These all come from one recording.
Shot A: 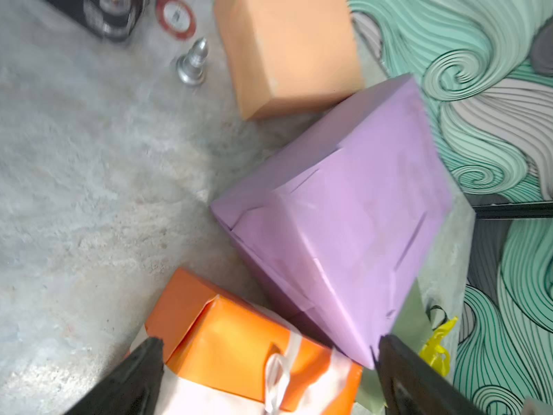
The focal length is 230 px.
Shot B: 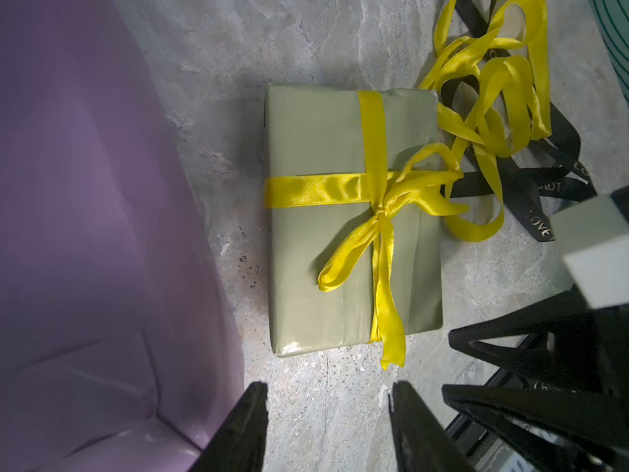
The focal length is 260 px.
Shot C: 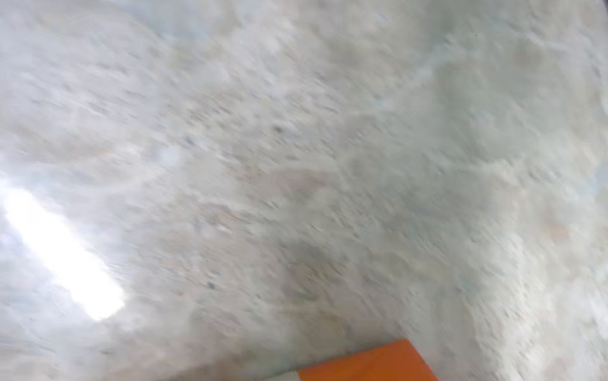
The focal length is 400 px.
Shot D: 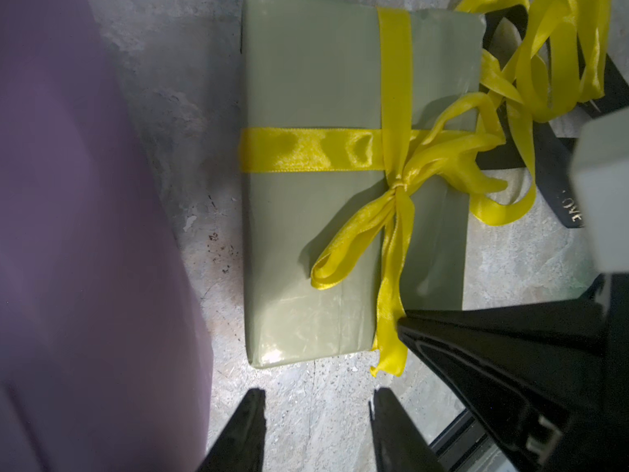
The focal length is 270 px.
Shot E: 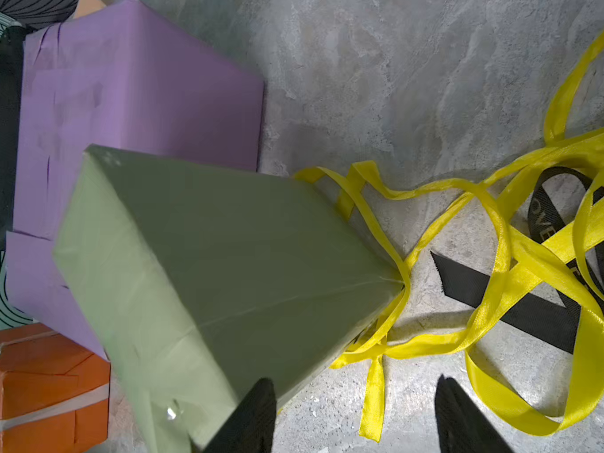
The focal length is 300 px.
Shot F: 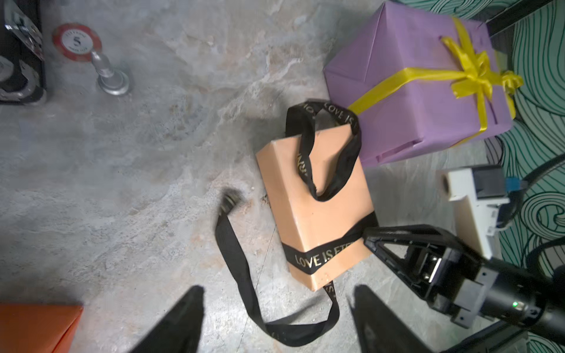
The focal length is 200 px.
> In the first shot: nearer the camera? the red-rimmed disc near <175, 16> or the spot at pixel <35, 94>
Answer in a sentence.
That's the spot at pixel <35, 94>.
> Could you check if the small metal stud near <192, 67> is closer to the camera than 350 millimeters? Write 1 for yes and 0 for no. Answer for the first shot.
1
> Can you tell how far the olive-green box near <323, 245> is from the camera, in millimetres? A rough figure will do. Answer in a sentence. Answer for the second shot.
It's roughly 190 millimeters from the lens.
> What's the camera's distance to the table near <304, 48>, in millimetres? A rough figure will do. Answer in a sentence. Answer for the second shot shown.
The table near <304, 48> sits about 244 millimeters away.
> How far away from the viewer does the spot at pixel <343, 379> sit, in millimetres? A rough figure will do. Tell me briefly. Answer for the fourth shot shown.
228 millimeters from the camera.
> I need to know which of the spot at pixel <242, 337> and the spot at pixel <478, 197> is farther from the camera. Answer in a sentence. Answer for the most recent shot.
The farther one is the spot at pixel <242, 337>.
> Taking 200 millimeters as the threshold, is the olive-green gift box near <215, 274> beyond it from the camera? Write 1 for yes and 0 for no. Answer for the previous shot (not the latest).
0
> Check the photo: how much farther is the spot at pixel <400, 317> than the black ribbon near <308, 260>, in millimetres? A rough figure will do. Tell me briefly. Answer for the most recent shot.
125 millimeters more distance.
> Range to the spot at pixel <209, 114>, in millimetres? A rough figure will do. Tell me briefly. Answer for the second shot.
226 millimeters or so.
